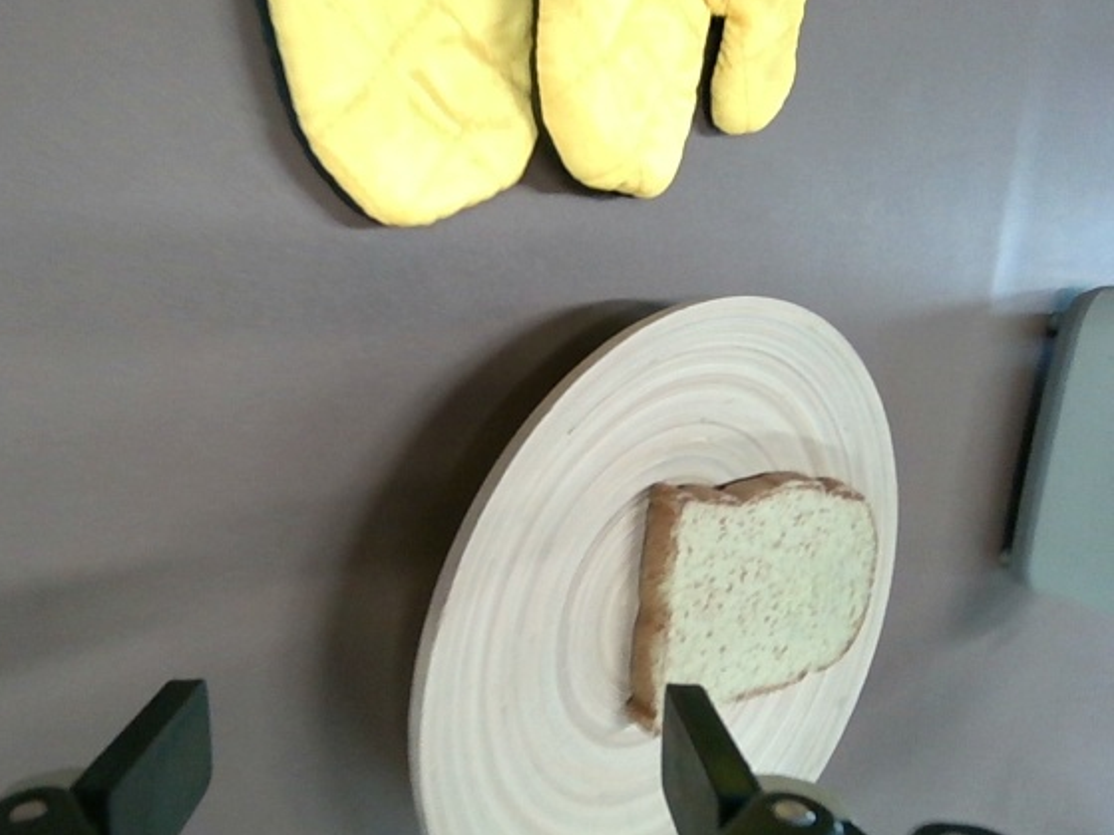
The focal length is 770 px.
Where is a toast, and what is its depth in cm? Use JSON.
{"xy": [768, 591], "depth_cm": 36.9}
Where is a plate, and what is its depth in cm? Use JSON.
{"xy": [629, 549], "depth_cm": 34.4}
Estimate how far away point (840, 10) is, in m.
0.37
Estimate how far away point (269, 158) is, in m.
0.23
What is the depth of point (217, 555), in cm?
24.7
